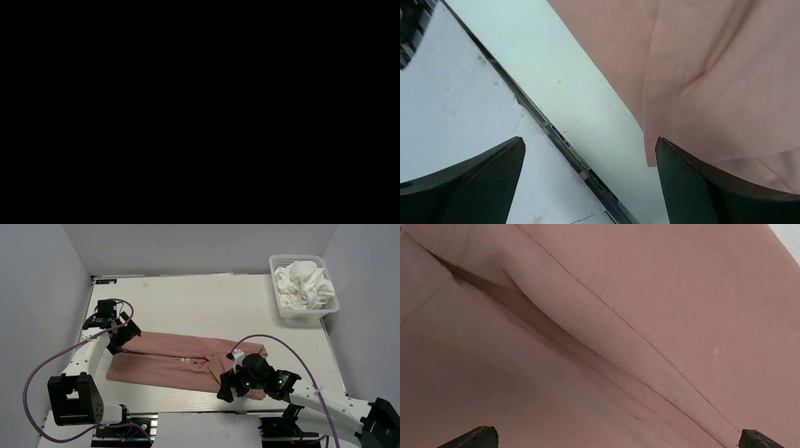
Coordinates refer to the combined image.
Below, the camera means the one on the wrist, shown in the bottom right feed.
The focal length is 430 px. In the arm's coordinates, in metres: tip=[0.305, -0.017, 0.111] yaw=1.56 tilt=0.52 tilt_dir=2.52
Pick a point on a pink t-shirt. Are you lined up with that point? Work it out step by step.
Pink t-shirt: pixel (650, 342)
Where the gripper would land: (566, 343)
Gap right in the picture: about 0.048 m
Gap up in the picture: about -0.004 m
Picture right, in the arm's axes = (cos(yaw), sin(yaw)) = (cos(1.56), sin(1.56)) = (0.011, 1.000)
Picture up, in the arm's axes = (-sin(yaw), cos(yaw)) = (-1.000, 0.011)
Move = gap right * picture right + gap up * picture up = 0.048 * (0.011, 1.000) + (-0.004) * (-1.000, 0.011) = (0.005, 0.048) m
New position = tip + move = (0.305, -0.017) + (0.005, 0.048) = (0.310, 0.031) m
Length of the move = sqrt(0.005^2 + 0.048^2) = 0.048 m
Lined up (within 0.02 m)? 0.048 >= 0.02, so no
